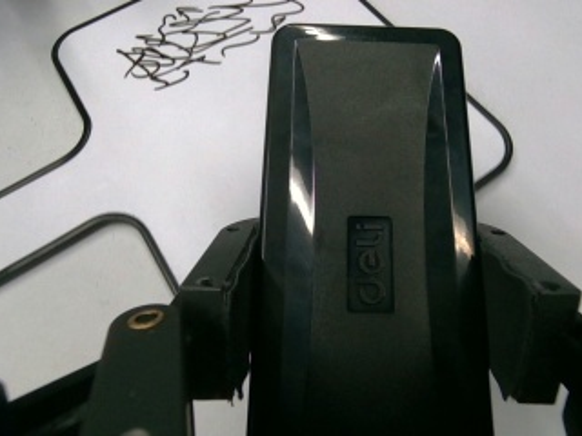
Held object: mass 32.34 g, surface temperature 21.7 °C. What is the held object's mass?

32.34 g

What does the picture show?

A robot gripper holds a black, rounded rectangular object above a white surface with dark wire-like pieces and bent black rods or lines on it.

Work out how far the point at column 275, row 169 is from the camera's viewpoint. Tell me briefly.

The point at column 275, row 169 sits about 3.3 inches away.

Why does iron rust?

Iron rusts because it reacts with oxygen and water to form hydrated iron oxides.

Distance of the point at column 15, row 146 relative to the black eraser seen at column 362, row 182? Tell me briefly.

Looks like 7.9 inches.

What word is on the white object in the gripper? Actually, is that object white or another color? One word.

Black

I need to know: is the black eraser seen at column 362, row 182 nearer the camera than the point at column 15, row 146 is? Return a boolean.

True

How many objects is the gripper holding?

The gripper is holding one object.

